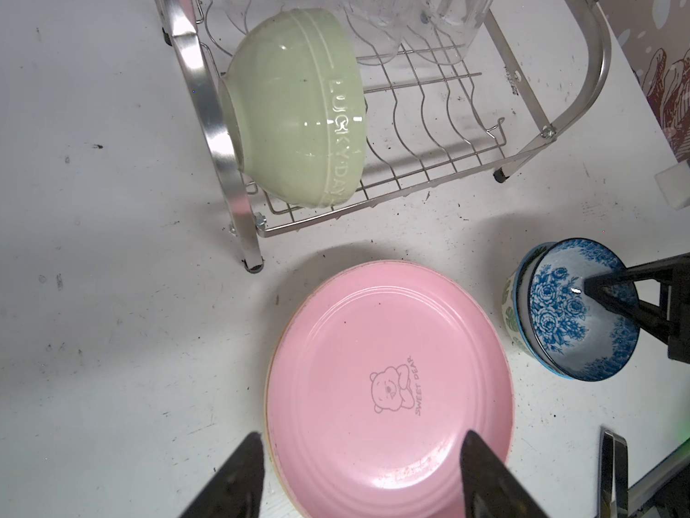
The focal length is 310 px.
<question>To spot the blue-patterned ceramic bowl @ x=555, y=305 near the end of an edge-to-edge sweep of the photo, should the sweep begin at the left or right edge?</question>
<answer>left</answer>
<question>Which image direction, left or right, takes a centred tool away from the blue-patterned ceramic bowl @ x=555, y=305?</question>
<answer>left</answer>
